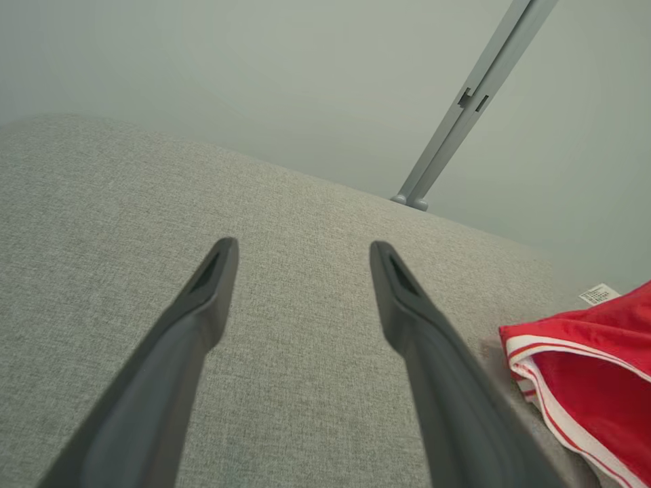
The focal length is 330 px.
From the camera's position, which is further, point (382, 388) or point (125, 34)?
point (125, 34)

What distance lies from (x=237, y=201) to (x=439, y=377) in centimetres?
26.7

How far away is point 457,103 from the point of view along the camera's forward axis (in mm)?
646

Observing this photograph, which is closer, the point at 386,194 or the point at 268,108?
the point at 268,108

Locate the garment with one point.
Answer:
(626,352)

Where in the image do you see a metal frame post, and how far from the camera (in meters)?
[470,101], 0.646 meters

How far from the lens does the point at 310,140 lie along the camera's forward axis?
651mm

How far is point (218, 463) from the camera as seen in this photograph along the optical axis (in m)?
0.16

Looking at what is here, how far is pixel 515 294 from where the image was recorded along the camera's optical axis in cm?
37.2

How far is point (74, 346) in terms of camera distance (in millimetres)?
165

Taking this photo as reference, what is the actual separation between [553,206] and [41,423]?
3.111 feet

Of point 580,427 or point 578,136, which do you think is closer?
point 580,427

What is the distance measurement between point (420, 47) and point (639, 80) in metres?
0.43

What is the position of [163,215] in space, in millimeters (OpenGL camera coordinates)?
(-130, 23, -258)

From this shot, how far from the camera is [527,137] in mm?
703

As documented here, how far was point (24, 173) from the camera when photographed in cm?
23.7

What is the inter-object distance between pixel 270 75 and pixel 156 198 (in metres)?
0.38

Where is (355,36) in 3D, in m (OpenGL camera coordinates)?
(0.049, 0.339, -0.539)

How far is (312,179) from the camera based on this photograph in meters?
0.41
